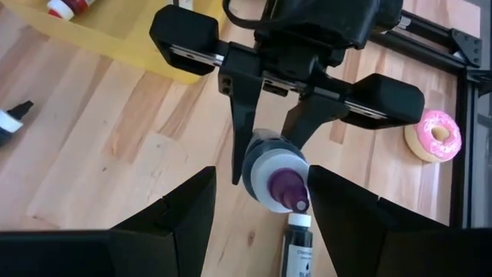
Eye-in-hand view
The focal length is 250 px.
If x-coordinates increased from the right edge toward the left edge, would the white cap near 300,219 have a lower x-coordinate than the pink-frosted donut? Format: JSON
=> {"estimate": "no"}
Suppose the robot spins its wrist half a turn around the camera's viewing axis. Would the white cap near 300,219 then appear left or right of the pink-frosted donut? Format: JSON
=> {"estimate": "right"}
